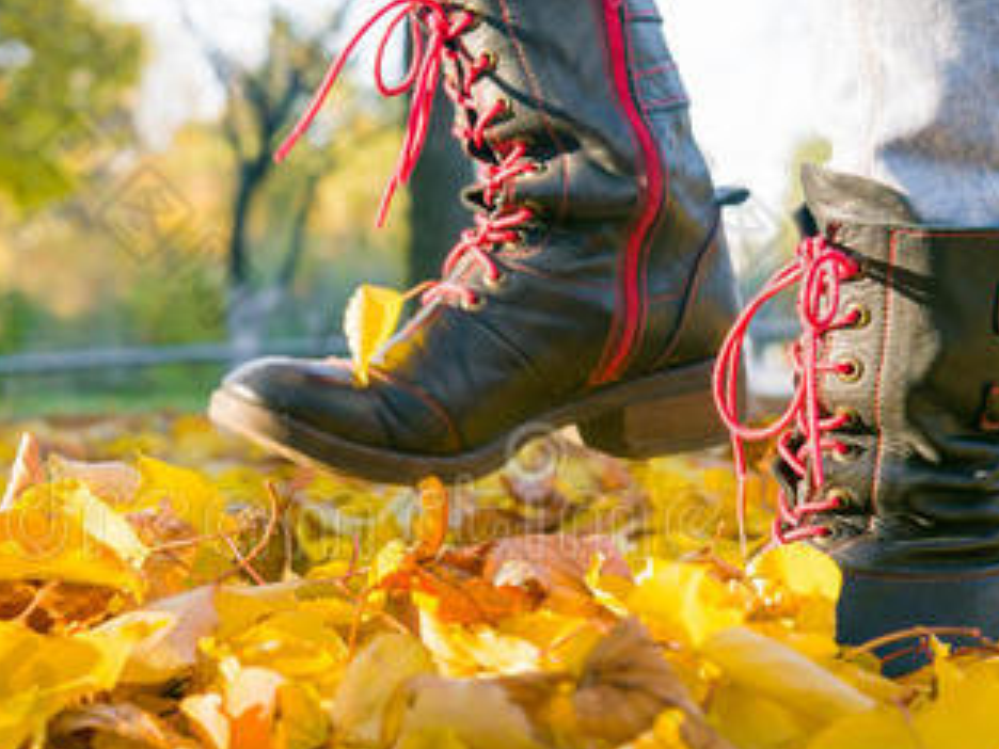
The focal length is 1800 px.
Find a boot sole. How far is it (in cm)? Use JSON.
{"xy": [597, 420], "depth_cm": 92.2}
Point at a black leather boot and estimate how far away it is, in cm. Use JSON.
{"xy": [539, 241], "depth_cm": 86.2}
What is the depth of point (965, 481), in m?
0.68
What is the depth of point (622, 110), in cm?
82.9
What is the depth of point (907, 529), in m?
0.68
